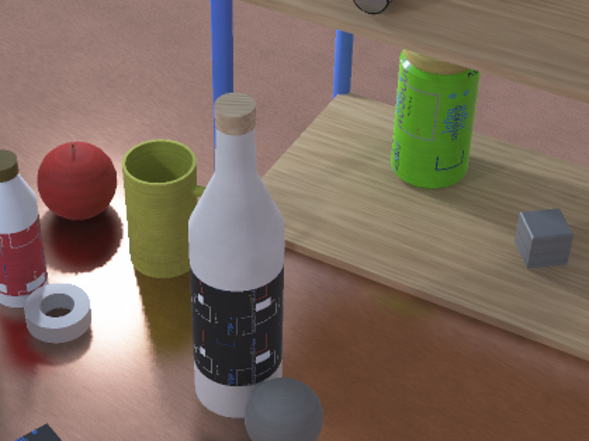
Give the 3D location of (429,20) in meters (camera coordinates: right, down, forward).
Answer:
(0.111, -0.165, 1.109)

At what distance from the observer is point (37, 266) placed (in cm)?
120.9

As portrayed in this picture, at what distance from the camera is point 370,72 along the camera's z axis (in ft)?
5.028

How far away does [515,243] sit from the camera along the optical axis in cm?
129.6

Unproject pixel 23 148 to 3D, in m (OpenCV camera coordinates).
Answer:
(-0.291, -0.078, 1.413)

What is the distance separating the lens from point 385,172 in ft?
4.519

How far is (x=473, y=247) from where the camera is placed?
129.0cm

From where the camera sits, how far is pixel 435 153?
1321 millimetres

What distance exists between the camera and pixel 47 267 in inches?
49.99

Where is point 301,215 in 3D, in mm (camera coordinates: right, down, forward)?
(7, -5, 1322)

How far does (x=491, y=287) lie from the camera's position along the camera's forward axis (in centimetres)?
124.8

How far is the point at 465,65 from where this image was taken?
1.072 meters

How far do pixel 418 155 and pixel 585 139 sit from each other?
0.221m

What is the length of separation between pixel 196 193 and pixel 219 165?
0.227 meters
